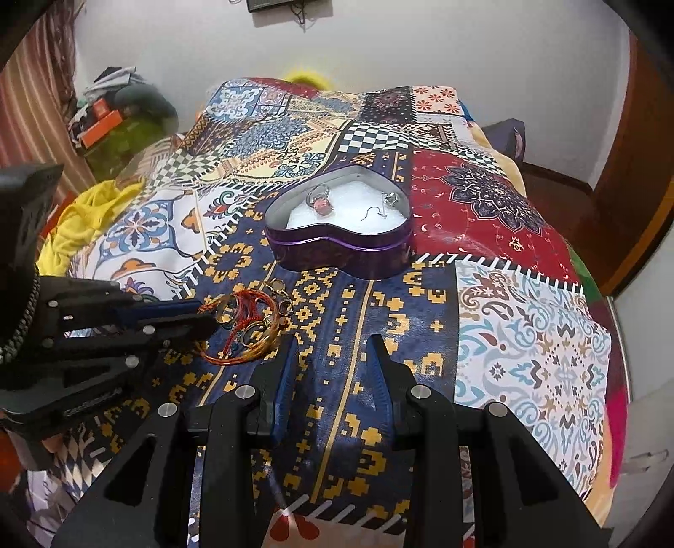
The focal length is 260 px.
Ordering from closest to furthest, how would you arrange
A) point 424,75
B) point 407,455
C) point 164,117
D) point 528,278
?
point 407,455 < point 528,278 < point 424,75 < point 164,117

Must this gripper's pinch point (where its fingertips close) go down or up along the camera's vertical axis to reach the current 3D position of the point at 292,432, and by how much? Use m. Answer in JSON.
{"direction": "down", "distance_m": 0.035}

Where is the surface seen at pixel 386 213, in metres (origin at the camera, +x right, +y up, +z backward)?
(0.041, 0.046, -0.179)

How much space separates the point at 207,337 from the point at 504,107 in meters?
1.685

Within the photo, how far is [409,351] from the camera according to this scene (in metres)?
0.123

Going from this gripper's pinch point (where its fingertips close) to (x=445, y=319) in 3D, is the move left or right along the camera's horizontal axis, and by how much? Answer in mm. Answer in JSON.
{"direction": "right", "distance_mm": 60}

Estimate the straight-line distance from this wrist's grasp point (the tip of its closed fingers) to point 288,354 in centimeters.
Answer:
3.2

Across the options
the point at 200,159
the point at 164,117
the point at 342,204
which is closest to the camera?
the point at 342,204

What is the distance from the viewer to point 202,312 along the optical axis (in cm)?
15.1

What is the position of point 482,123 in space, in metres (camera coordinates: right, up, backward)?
(0.887, 0.892, -1.109)

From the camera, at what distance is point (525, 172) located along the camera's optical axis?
1277mm

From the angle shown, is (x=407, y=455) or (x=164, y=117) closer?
(x=407, y=455)

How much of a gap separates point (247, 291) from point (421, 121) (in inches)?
23.41

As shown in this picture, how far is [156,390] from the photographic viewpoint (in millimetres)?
123

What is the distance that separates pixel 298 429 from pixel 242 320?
7.9cm

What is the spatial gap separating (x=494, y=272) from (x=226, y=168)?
1.076 feet

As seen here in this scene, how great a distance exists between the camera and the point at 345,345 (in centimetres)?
13.5

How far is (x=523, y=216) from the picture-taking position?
0.600 ft

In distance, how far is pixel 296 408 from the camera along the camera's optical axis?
11.5cm

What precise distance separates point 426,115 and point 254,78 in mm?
517

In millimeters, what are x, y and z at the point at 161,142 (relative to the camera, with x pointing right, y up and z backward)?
(-750, 611, -872)

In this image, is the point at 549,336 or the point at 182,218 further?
the point at 182,218

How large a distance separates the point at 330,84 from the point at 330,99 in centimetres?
71.5

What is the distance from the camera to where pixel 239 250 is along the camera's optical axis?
8.03 inches

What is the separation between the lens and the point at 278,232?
0.158m

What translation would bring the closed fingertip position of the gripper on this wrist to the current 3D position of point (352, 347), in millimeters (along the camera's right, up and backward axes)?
(11, 0, -4)

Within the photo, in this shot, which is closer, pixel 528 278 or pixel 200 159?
pixel 528 278
